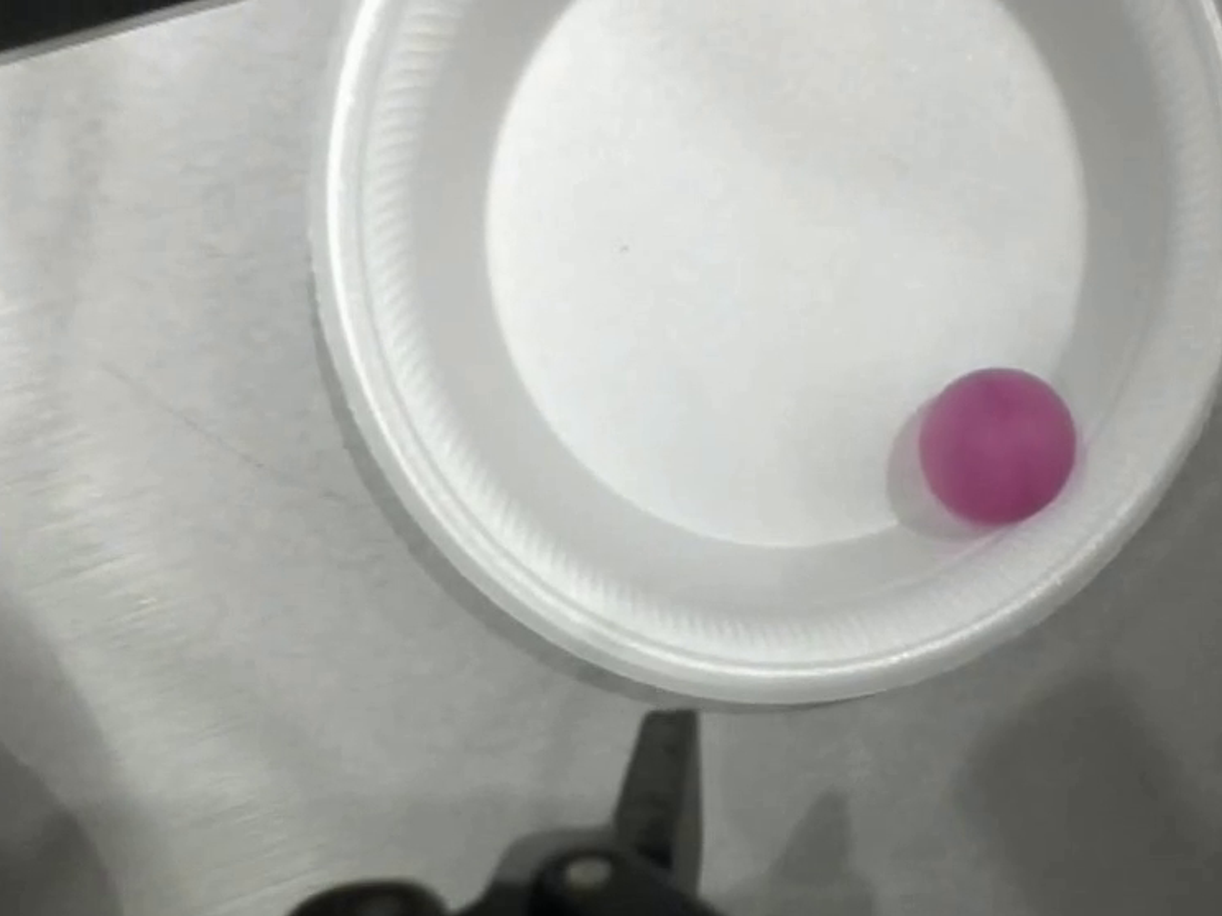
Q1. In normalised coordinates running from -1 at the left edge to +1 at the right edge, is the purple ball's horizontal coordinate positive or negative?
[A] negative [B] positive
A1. B

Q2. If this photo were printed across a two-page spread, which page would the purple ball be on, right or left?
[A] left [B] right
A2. B

